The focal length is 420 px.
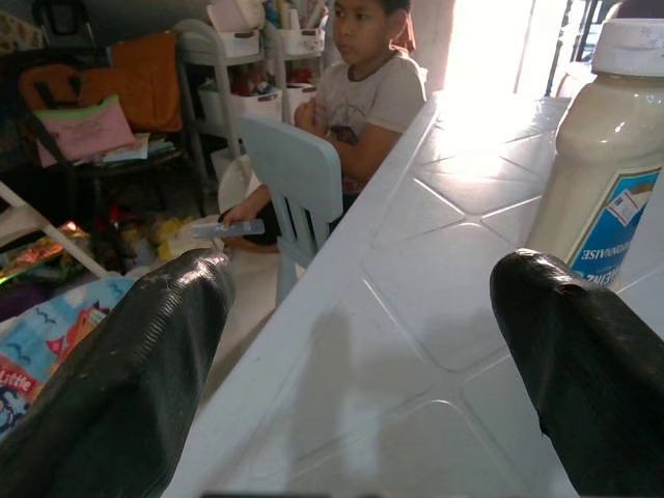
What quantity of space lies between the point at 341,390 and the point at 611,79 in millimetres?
181

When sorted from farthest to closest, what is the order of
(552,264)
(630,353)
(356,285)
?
(356,285) → (552,264) → (630,353)

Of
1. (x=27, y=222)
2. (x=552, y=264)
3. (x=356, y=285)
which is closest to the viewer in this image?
(x=552, y=264)

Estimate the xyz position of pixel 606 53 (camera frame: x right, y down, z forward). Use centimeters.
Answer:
(11.7, -8.5, 18.2)

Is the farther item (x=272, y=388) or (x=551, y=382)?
(x=272, y=388)

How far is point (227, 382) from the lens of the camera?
196 millimetres

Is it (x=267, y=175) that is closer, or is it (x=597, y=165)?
(x=597, y=165)

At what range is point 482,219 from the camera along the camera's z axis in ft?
1.079

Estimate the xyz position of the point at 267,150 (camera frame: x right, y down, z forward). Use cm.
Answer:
(-15.6, -22.6, 96.8)

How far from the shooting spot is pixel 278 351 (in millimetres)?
212

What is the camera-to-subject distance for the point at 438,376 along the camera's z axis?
0.196 meters

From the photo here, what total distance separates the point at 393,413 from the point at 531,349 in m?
0.108

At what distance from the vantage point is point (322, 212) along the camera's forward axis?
90.4 centimetres

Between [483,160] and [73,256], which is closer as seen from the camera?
[483,160]

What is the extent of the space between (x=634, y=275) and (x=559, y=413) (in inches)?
9.22

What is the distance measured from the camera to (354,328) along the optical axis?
225 mm

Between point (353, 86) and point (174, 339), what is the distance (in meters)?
1.058

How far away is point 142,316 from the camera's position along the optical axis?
2.63 inches

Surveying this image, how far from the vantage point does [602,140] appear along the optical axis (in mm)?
186

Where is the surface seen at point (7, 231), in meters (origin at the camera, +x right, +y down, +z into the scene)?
(-0.875, -0.048, 1.124)

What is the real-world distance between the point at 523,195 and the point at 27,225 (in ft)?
4.294

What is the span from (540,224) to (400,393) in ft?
0.384

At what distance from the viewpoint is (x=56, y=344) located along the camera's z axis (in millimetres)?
848
